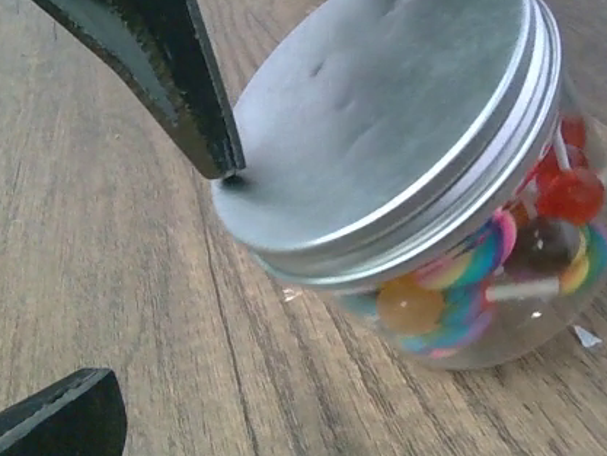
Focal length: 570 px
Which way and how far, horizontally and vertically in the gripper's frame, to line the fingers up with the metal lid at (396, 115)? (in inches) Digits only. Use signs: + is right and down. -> [0.1, -1.6]
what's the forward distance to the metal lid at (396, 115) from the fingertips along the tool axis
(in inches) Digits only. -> 1.3
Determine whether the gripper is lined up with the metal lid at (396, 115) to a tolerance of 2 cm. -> nope
